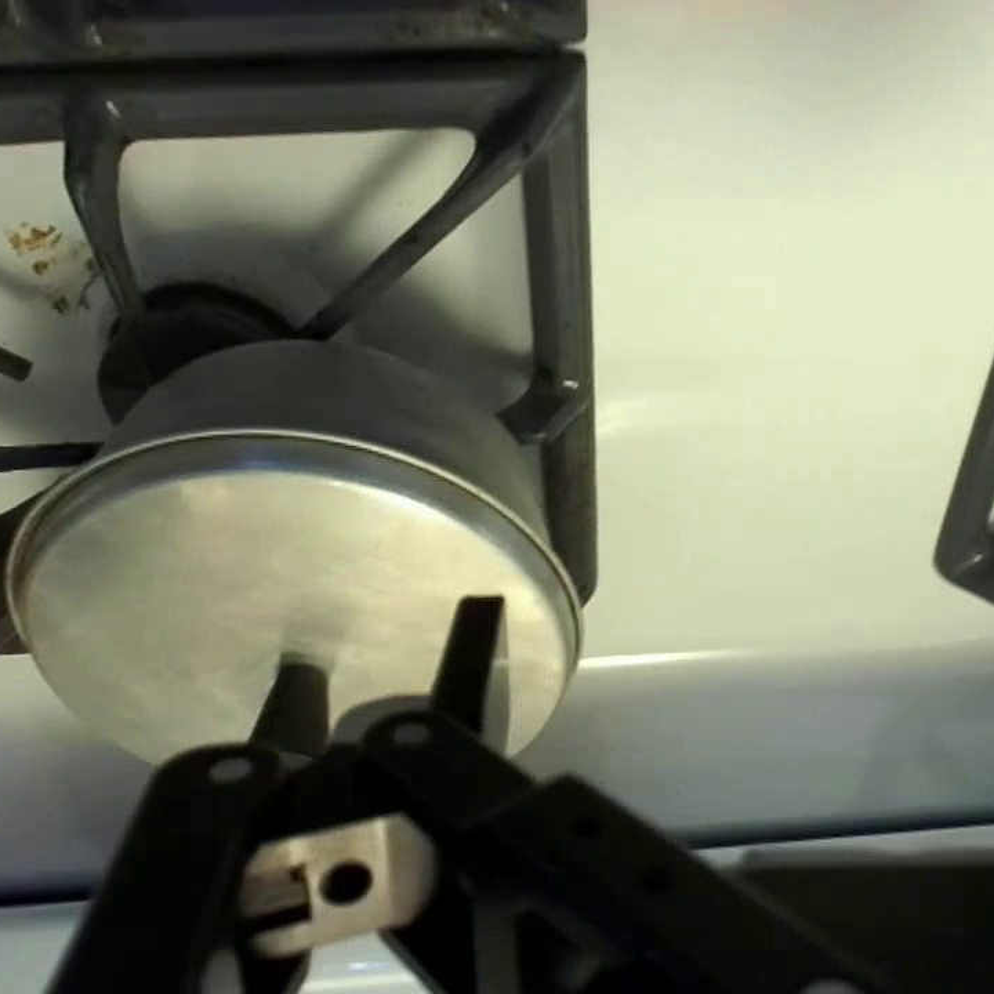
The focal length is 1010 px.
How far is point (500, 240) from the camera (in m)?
0.325
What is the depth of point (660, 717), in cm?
49.1
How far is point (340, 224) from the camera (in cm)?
33.4
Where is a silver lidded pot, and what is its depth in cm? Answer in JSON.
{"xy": [257, 579], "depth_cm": 26.8}
